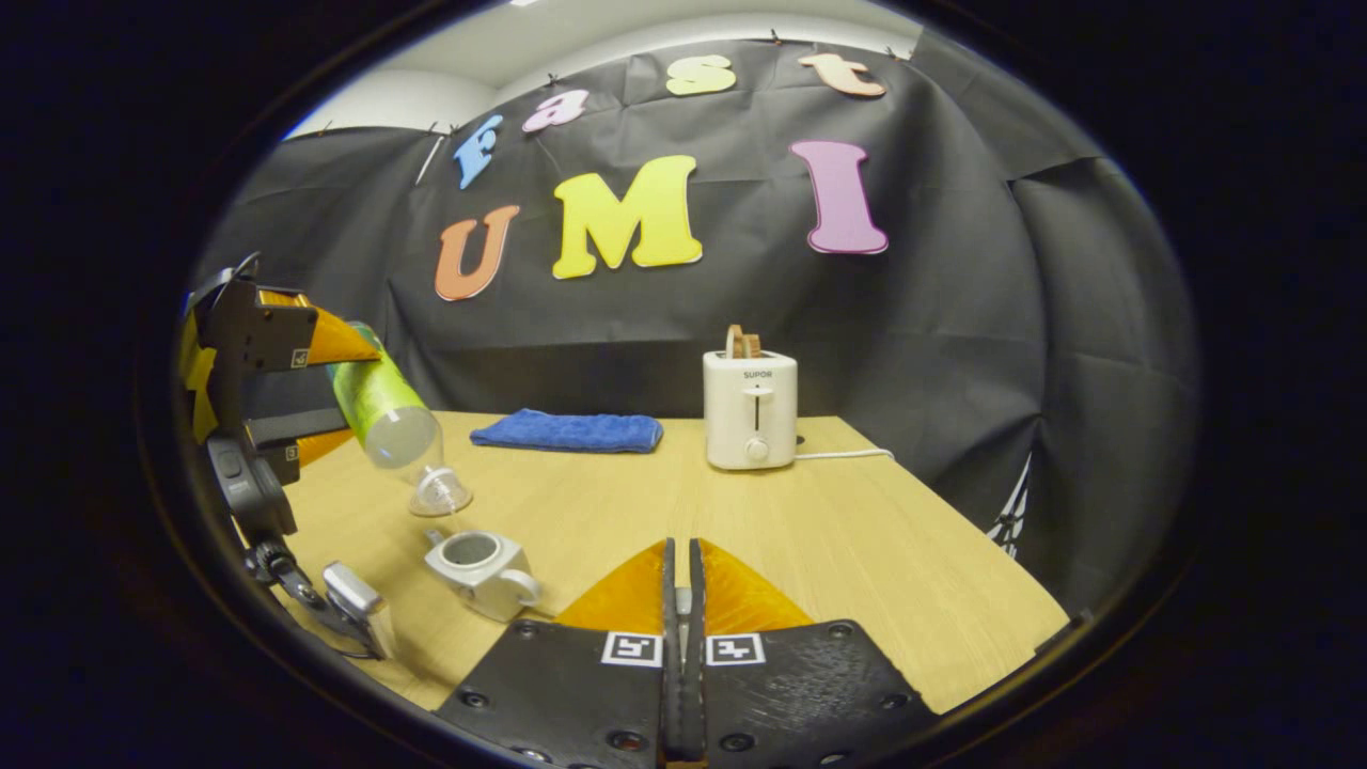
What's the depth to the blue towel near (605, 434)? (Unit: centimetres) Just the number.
57.2

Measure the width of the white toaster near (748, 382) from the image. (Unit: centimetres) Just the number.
12.2

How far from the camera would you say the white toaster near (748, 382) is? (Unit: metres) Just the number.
0.421

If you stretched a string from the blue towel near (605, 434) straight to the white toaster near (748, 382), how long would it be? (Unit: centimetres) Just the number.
28.1

